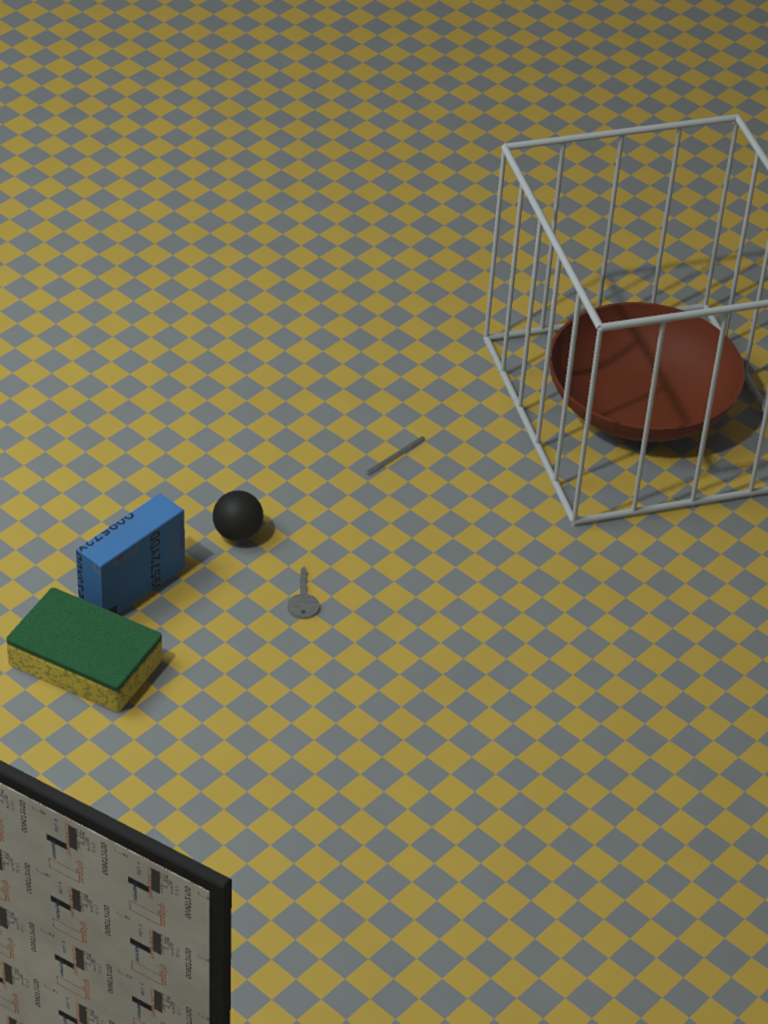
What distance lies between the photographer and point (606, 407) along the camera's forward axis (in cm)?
227.1

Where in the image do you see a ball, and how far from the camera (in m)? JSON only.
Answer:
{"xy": [238, 516], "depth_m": 2.101}

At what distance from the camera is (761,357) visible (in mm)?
2338

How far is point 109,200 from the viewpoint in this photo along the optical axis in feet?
8.086

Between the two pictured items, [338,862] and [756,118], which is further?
[756,118]

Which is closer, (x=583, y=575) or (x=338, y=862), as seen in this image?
(x=338, y=862)

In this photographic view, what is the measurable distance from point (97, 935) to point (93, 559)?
0.613 m

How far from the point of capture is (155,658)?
201.2 cm

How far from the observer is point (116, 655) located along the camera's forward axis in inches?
78.27

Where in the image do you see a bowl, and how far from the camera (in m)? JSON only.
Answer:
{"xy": [635, 372], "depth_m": 2.308}

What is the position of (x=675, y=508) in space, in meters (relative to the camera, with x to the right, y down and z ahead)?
(0.249, -0.003, 2.182)

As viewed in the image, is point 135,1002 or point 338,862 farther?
point 338,862

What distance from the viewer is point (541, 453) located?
2.218 metres

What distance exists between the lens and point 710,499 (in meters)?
2.187

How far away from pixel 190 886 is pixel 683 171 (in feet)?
4.482

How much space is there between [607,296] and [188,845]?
2.492 feet

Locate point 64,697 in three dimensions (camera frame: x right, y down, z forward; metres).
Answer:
(-0.250, 0.145, 1.995)

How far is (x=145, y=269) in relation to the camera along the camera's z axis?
94.08 inches

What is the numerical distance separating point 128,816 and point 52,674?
0.147 meters
